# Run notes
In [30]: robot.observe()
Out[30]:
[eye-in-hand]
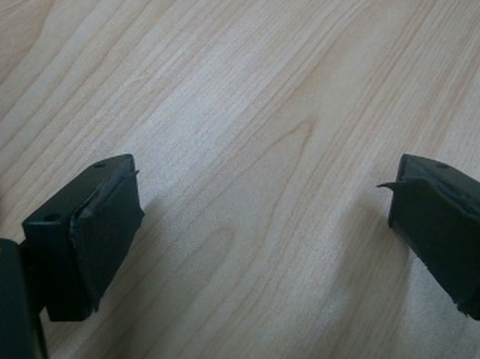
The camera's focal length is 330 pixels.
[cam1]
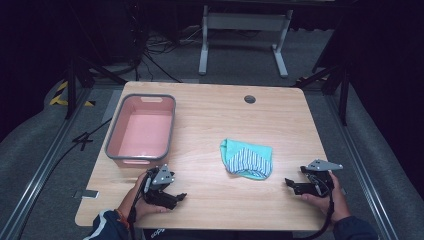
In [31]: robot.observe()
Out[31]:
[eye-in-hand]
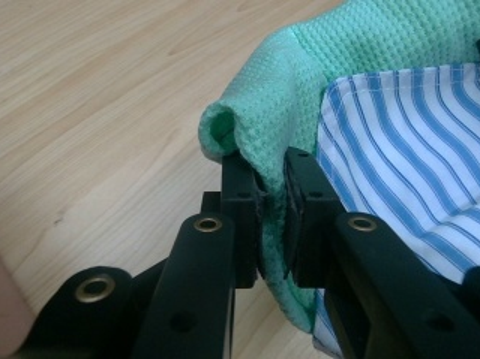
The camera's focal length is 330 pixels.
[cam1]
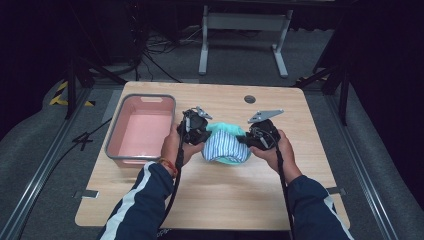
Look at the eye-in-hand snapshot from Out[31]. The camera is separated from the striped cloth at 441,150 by 118 millimeters.
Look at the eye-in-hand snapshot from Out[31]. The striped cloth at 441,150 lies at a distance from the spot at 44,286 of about 229 millimeters.
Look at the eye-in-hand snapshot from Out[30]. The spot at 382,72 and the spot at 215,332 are 112 millimeters apart.
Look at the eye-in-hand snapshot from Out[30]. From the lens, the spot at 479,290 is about 63 millimeters away.
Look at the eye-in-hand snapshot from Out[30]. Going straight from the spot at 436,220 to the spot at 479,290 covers 16 millimeters.
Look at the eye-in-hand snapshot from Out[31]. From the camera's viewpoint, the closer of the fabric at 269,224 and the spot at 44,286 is the fabric at 269,224.
